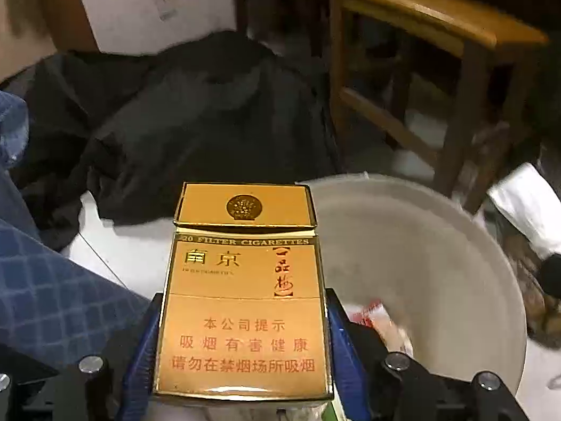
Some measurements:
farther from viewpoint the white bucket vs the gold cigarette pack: The white bucket
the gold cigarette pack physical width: 5cm
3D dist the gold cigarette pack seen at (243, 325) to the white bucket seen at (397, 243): 25cm
